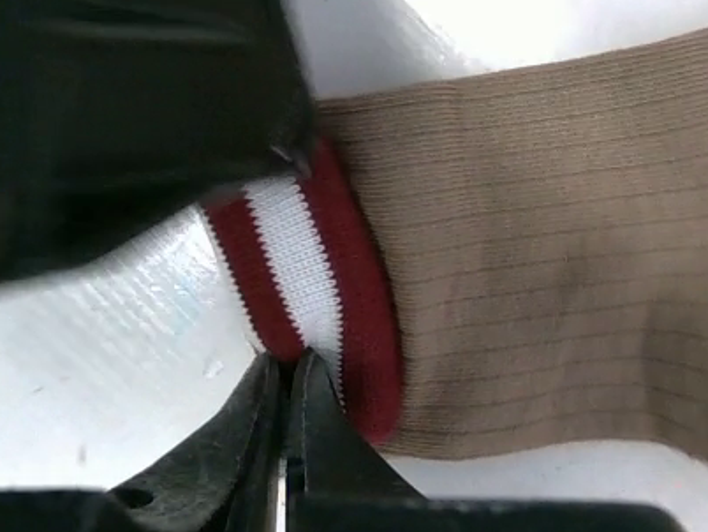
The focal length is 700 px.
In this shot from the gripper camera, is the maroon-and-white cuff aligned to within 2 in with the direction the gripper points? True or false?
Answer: true
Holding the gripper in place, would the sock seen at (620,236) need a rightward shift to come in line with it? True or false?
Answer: false
